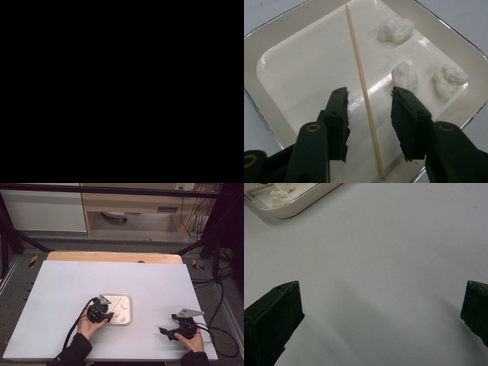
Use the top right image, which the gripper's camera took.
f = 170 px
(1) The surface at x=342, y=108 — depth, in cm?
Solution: 7.8 centimetres
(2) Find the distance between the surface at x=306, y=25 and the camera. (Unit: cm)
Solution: 14.5 centimetres
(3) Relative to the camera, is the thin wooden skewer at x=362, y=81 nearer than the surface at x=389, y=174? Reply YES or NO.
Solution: NO
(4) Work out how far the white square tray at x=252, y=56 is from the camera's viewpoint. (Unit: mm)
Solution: 123 millimetres
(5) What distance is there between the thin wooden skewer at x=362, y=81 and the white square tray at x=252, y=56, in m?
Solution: 0.089 metres
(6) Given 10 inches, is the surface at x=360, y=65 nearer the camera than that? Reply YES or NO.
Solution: YES
